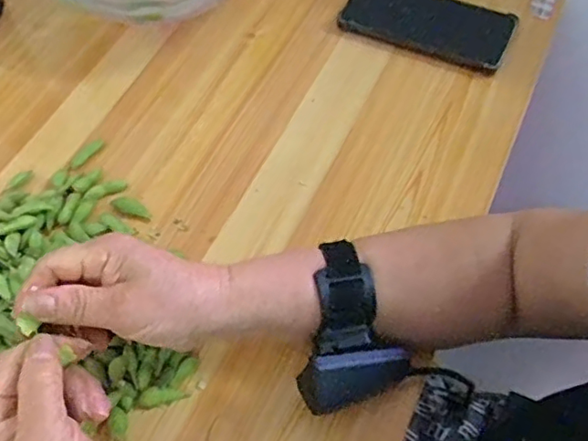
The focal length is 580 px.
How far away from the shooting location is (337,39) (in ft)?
1.910

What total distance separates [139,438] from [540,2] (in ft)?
1.804

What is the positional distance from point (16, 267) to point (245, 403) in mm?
197

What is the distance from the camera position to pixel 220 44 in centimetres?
59.4

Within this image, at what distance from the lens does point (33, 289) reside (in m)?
0.320

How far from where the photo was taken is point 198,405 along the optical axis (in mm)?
403

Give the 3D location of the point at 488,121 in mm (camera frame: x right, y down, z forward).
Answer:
(178, -90, 544)

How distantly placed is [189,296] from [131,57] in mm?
337

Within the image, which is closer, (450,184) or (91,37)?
(450,184)

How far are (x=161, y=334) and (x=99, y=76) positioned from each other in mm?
337

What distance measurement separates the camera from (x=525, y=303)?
0.372m

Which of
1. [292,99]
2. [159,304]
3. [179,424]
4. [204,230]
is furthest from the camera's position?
[292,99]

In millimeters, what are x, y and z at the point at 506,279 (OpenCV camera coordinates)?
(132, 37, 371)

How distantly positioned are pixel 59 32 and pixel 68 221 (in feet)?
0.814

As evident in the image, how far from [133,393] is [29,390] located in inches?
4.42

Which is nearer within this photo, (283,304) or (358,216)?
(283,304)

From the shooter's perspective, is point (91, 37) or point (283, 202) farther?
point (91, 37)

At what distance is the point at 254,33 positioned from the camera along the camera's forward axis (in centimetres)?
59.3

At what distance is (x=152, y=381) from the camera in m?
0.401

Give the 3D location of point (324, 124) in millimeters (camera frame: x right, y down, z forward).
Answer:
(27, -85, 525)

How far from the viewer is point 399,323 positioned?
39.2 centimetres

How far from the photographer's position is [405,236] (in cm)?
39.0

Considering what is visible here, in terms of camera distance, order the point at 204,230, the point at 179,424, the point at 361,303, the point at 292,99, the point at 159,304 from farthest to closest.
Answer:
the point at 292,99, the point at 204,230, the point at 179,424, the point at 361,303, the point at 159,304
